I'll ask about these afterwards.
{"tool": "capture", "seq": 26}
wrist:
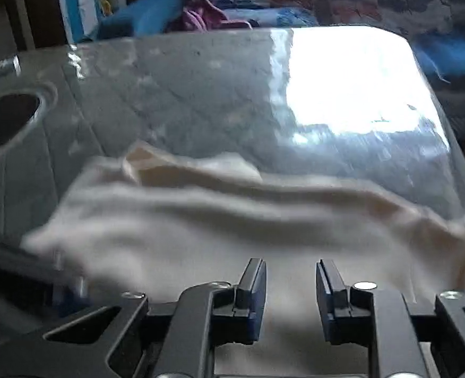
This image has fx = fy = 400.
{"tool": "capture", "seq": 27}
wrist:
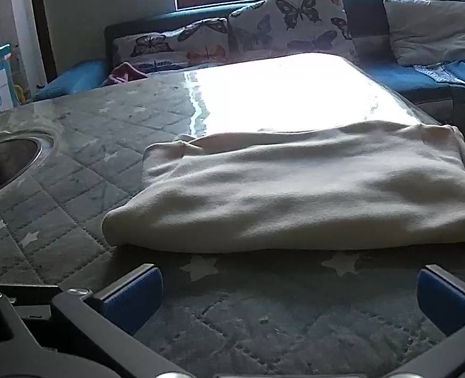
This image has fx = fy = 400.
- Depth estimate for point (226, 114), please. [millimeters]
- approx. 502 millimeters
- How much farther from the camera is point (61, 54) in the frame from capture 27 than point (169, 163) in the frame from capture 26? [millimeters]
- 1811 millimeters
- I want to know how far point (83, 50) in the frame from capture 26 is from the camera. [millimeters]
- approx. 697 millimeters
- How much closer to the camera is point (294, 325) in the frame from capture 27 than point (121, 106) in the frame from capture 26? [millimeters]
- 258 millimeters
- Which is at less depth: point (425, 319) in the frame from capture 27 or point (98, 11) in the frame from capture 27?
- point (425, 319) in the frame from capture 27
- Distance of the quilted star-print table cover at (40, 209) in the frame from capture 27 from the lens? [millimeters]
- approx. 354 millimeters
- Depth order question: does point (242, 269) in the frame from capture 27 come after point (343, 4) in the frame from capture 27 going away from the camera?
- no
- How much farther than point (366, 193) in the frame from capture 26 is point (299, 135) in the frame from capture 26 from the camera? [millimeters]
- approx. 116 millimeters
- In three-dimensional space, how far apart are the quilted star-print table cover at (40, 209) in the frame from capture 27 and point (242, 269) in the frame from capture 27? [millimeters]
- approx. 226 millimeters
